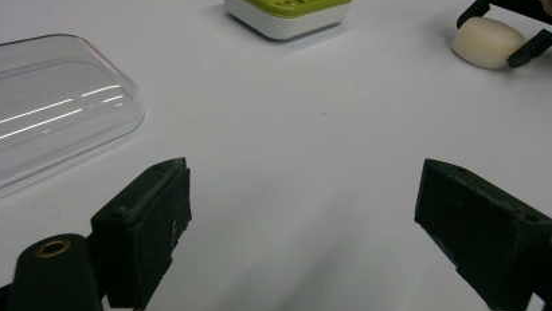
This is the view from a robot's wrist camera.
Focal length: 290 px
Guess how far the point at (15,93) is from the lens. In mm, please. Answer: around 193 mm
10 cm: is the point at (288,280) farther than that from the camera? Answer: yes
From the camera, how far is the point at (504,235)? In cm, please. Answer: around 6.6 cm
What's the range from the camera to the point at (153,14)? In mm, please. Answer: around 299 mm
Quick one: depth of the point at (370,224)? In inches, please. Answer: around 6.8 in
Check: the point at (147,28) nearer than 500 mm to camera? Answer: yes
